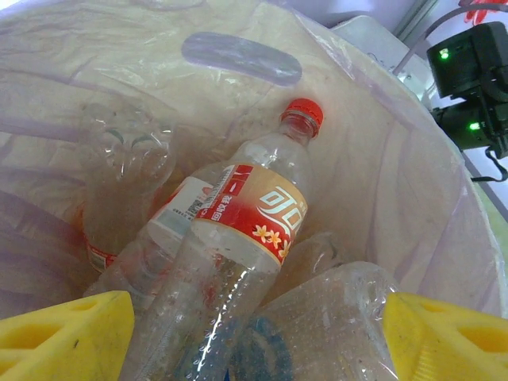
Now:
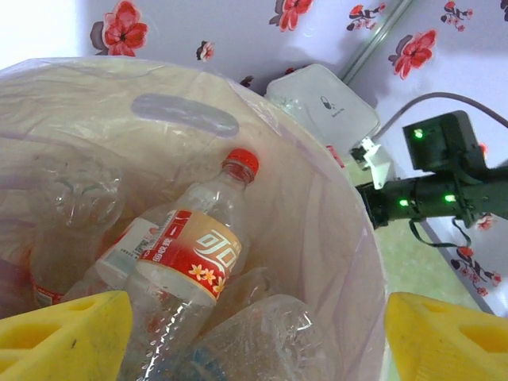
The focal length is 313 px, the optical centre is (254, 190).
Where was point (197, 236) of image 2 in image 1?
[260, 194]
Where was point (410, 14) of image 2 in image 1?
out of view
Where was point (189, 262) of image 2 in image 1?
[252, 222]
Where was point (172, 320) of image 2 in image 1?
[235, 286]
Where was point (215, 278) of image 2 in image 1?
[281, 241]
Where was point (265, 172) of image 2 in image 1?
[329, 126]
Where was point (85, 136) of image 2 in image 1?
[133, 81]
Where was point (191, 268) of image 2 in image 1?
[255, 229]
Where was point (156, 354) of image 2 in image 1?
[219, 322]
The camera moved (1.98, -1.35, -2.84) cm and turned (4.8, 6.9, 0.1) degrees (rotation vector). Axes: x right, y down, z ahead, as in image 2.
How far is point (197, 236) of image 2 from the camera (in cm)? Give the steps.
In image 1: (260, 194)
Lens distortion: small
Corrected for the turn = (260, 194) rotated by (-4.8, -6.9, -0.1) degrees = (222, 220)
Disparity in x = 222 - 197 = 25 px
Pixels from centre = 222 - 254 = -32 px
Depth = (focal length · move right - pixels from centre · move ahead) / disparity = (313 · 1.98 - (-32) · (-2.84)) / 25 = (619.74 - 90.88) / 25 = 528.86 / 25 = 21.2 cm
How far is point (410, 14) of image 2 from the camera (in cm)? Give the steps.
In image 1: out of view, so can't triangulate
Estimated depth ≈ 72.0 cm
